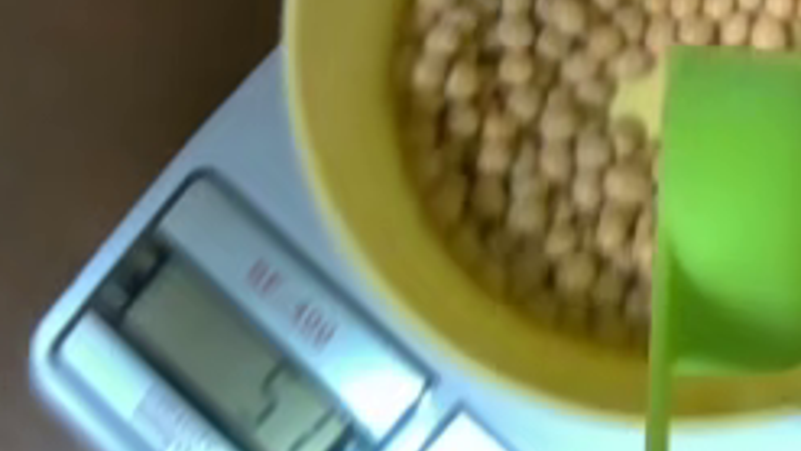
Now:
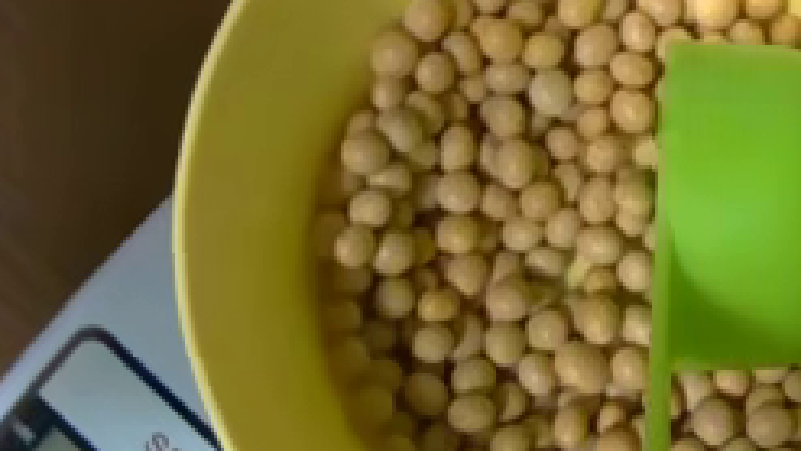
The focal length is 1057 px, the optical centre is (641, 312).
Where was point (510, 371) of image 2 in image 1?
[562, 185]
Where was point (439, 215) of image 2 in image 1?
[500, 51]
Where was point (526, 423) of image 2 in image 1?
[575, 224]
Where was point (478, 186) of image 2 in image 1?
[534, 28]
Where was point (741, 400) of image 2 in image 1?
hidden
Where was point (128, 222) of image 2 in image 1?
[234, 79]
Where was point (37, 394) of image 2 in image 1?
[158, 225]
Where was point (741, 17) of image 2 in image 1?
out of view
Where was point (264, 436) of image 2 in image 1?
[359, 212]
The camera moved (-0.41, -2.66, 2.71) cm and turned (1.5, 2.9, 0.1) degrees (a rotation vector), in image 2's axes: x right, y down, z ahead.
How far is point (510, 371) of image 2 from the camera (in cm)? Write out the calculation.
Same point in image 1: (562, 185)
Lens distortion: small
Corrected for the turn = (562, 185) rotated by (-1.5, -2.9, -0.1) degrees = (508, 213)
Disparity in y = 213 - 371 = -158 px
Pixels from centre = 213 - 312 = -99 px
Depth = (focal length × move down - pixels from centre × move ahead) / disparity = (1057 × (-2.66) - (-99) × 2.71) / (-158) = (-2811.62 - (-268.29)) / (-158) = -2543.33 / (-158) = 16.1 cm
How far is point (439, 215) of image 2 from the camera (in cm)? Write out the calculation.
Same point in image 1: (500, 51)
Lens distortion: small
Corrected for the turn = (500, 51) rotated by (-1.5, -2.9, -0.1) degrees = (446, 78)
Disparity in y = 78 - 215 = -137 px
Pixels from centre = 78 - 312 = -234 px
Depth = (focal length × move down - pixels from centre × move ahead) / disparity = (1057 × (-2.66) - (-234) × 2.71) / (-137) = (-2811.62 - (-634.14)) / (-137) = -2177.48 / (-137) = 15.9 cm
